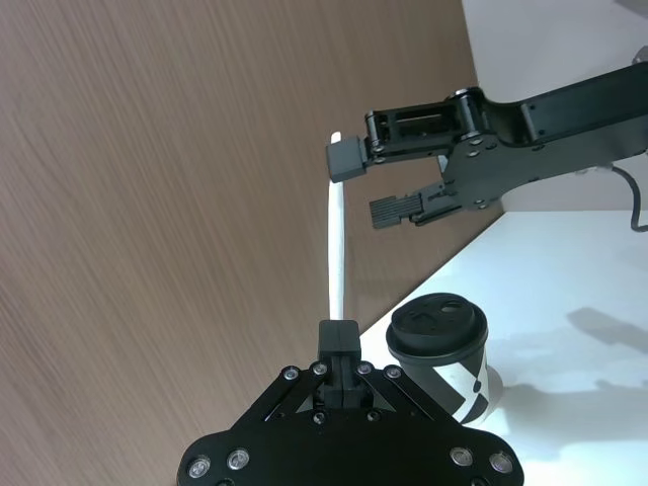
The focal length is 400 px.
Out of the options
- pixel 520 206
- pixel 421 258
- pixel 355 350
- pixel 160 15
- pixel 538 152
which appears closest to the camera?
pixel 355 350

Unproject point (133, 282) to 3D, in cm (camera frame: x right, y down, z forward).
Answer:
(-17.8, 3.6, 37.2)

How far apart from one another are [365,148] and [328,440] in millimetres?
127

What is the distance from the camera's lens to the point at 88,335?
1.149ft

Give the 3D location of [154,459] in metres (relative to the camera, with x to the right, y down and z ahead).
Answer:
(-0.167, 0.212, 0.391)

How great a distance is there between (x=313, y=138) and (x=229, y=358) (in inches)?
11.04

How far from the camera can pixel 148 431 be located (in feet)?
1.268

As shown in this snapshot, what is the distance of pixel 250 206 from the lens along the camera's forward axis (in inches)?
17.58

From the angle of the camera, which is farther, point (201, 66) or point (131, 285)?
point (201, 66)

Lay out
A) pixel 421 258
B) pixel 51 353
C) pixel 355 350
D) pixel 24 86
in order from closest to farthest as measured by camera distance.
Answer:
1. pixel 355 350
2. pixel 24 86
3. pixel 51 353
4. pixel 421 258

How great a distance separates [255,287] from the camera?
1.494 feet

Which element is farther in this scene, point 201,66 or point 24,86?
point 201,66

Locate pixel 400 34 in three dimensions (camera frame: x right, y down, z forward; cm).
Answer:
(11.5, -31.2, 58.9)

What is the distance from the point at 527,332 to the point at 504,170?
1.092 feet

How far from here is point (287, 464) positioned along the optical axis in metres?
0.107

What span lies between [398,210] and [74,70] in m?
0.297

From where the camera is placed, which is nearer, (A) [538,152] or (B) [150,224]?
(A) [538,152]

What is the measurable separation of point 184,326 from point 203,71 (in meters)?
0.260

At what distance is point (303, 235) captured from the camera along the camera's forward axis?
0.495m

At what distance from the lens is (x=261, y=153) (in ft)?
1.481

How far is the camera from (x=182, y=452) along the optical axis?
409mm

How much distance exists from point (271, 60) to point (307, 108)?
69 mm

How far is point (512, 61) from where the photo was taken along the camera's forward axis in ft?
2.197
